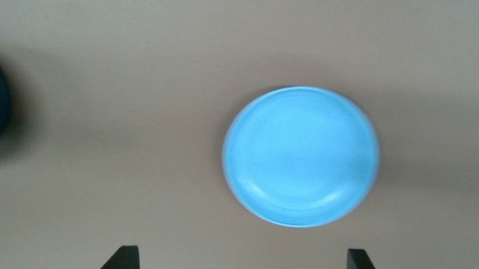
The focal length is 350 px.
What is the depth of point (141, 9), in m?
0.44
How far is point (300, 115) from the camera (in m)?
0.46
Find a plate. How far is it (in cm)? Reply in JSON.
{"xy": [300, 148], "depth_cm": 47.4}
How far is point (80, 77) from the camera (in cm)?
46.8
